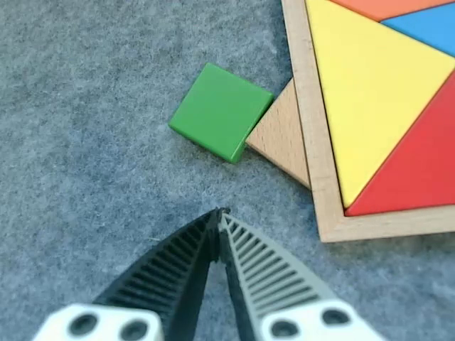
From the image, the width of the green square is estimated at 0.035 metres.
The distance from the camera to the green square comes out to 0.145 metres.
